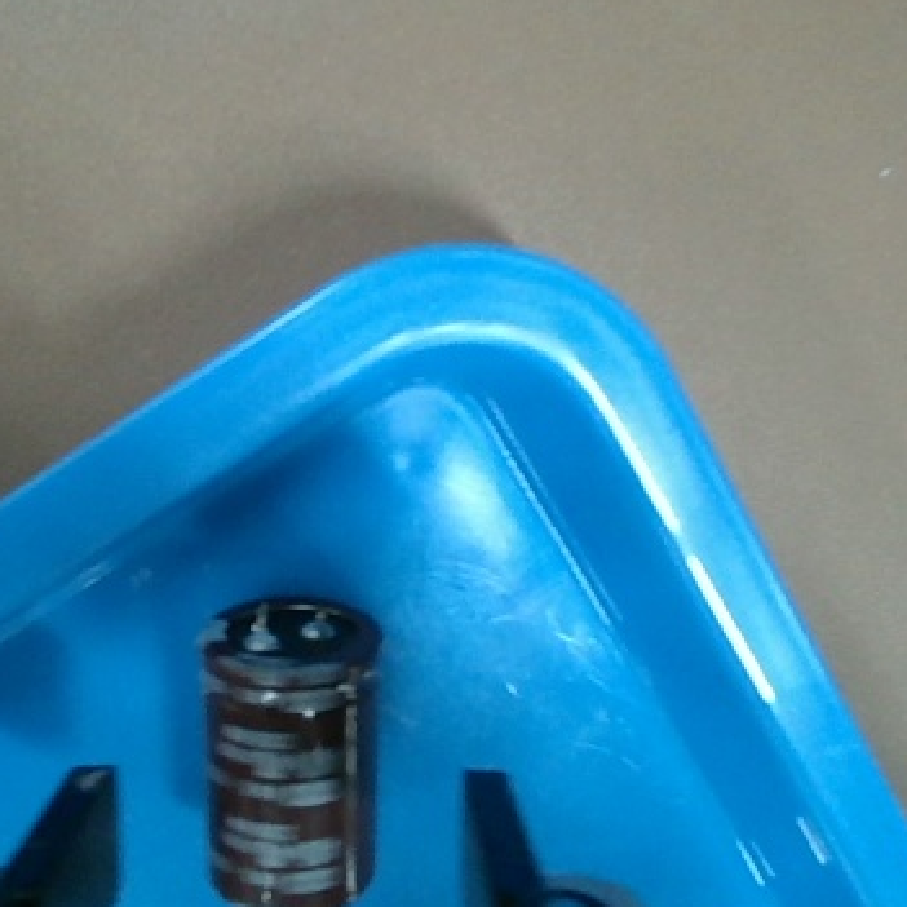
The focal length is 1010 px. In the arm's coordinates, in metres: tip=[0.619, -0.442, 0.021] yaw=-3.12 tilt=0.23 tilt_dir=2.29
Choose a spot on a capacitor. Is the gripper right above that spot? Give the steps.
Capacitor: at (290, 748)
Where the gripper would land: (286, 854)
Gap right in the picture ≈ 0.001 m
Gap up in the picture ≈ 0.026 m
Picture right, in the arm's axes = (cos(yaw), sin(yaw)) = (cos(-3.12), sin(-3.12)) = (-1.000, -0.022)
Picture up, in the arm's axes = (-sin(yaw), cos(yaw)) = (0.022, -1.000)
Move = gap right · picture right + gap up · picture up = 0.001 · (-1.000, -0.022) + 0.026 · (0.022, -1.000) = (0.000, -0.026) m
Target = tip + move = (0.619, -0.442) + (0.000, -0.026) = (0.619, -0.468) m
Length of the move = √(0.000² + (-0.026)²) = 0.026 m
Lined up (within 0.02 m)? 0.026 ≥ 0.02, so no
